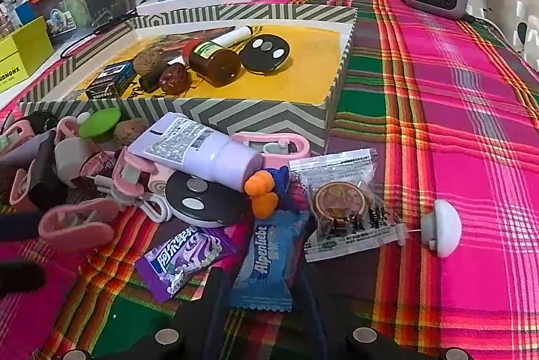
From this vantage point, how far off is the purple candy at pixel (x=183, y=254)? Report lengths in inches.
Around 5.3 in
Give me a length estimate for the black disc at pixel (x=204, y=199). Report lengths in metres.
Around 0.039 m
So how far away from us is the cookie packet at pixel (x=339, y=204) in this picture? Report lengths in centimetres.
Around 13.9 cm
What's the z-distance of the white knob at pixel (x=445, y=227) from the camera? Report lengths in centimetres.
Around 11.4 cm
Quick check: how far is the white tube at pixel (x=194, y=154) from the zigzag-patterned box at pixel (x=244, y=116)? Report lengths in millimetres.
Around 41 mm
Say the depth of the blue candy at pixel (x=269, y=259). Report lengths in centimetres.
Around 12.8 cm
